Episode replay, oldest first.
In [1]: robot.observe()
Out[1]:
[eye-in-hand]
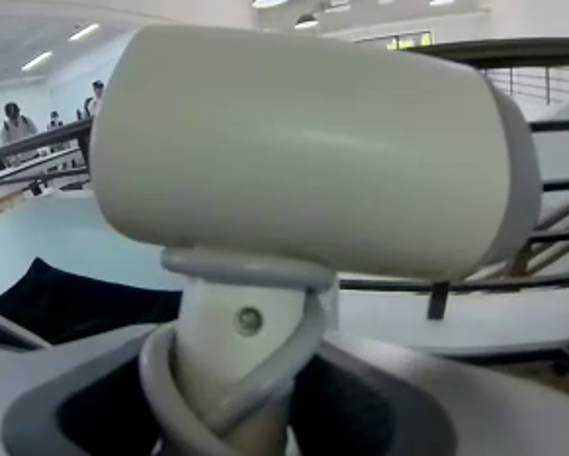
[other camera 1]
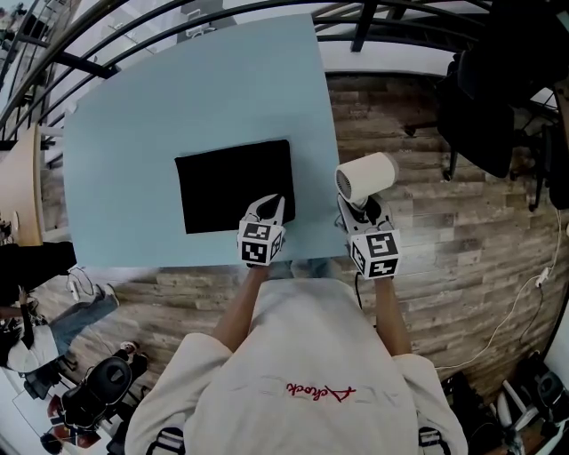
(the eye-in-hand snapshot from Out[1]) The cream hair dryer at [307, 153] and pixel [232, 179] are 18 millimetres apart.
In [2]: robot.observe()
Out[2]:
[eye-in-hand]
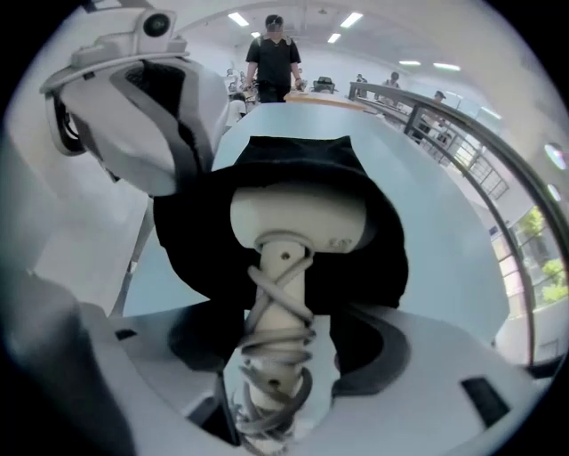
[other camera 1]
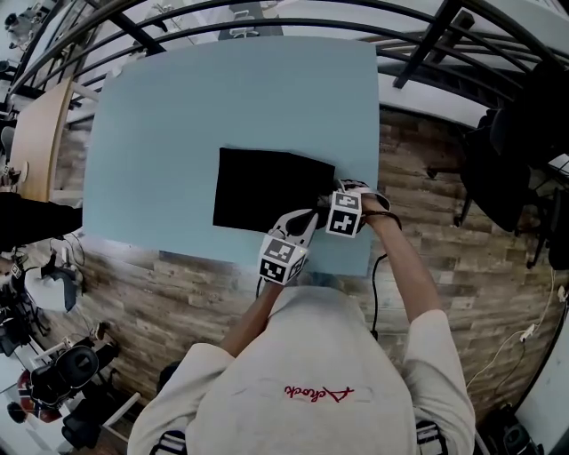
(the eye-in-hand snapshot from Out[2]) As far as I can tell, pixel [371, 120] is 523 millimetres from the camera.
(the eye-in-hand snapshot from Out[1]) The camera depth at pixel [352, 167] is 67 millimetres.
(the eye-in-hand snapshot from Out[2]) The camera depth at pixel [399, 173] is 249 millimetres.
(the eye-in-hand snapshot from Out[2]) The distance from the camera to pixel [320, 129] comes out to 368 millimetres.
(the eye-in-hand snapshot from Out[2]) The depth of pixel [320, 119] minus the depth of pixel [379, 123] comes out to -79 millimetres.
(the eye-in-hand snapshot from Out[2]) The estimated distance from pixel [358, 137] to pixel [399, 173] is 191 millimetres.
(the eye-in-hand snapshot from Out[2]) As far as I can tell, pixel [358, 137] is 348 millimetres from the camera.
